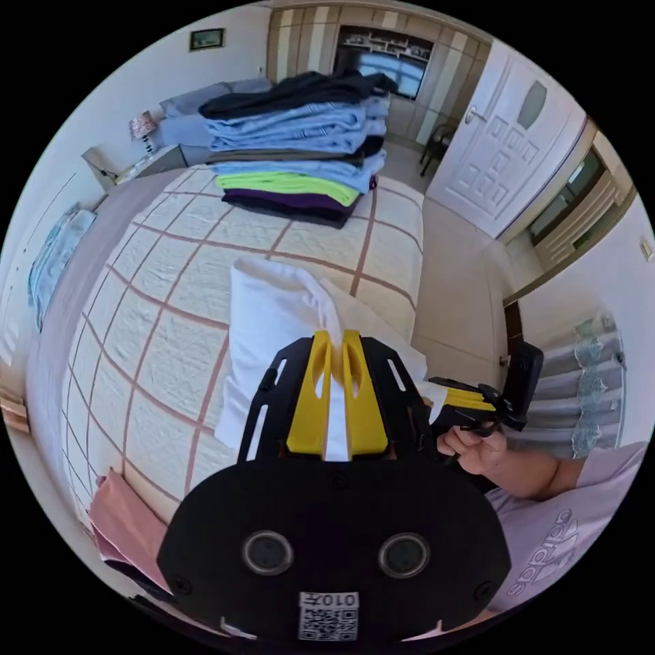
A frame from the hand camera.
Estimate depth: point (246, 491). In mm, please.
41mm.
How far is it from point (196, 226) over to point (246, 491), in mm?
532mm.
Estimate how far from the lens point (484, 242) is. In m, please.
1.255m.
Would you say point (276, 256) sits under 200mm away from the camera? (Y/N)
N.
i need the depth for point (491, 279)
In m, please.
1.124m.
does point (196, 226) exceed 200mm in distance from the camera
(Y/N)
Y.
